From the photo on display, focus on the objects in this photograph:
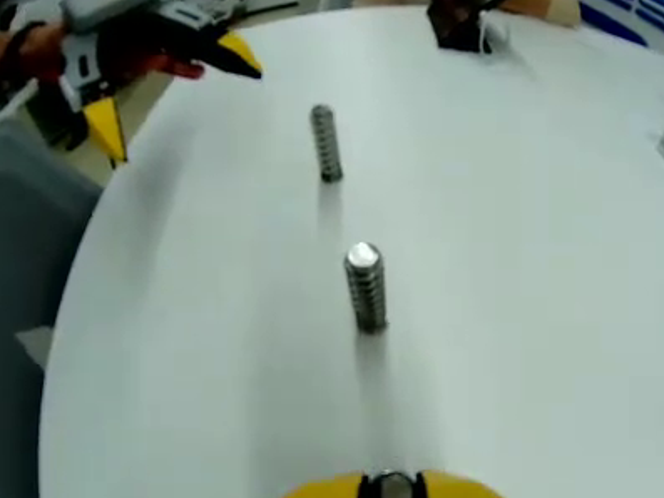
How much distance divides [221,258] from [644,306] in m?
0.27

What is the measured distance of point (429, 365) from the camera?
0.16 m

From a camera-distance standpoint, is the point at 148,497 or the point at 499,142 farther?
the point at 499,142

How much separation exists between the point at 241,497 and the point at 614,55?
805mm

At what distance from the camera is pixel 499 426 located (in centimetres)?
13.2

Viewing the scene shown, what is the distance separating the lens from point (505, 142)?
25.4 cm

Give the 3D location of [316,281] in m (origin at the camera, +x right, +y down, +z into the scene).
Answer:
(-0.008, 0.018, 0.196)

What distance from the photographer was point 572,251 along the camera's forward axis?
183 millimetres

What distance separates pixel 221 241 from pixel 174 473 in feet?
0.47

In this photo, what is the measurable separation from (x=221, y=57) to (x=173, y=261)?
15.3 centimetres

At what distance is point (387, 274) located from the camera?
0.628 ft

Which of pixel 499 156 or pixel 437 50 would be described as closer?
pixel 499 156

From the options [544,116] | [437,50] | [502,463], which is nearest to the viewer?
[502,463]

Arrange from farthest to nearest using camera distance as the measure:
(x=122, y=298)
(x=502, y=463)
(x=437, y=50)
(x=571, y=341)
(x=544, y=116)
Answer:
(x=437, y=50) > (x=544, y=116) > (x=122, y=298) > (x=571, y=341) > (x=502, y=463)

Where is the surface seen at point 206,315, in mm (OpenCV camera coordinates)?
(-74, 36, 194)

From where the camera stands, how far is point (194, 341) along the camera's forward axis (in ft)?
0.61

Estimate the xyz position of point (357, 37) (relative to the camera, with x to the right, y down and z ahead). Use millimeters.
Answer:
(22, -310, 446)

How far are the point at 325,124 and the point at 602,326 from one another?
20.2 cm

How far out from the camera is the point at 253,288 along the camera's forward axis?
200 millimetres

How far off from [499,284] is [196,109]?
0.37m

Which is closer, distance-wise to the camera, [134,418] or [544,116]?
[134,418]

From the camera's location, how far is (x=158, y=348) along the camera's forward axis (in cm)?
18.6

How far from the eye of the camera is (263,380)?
0.17 metres
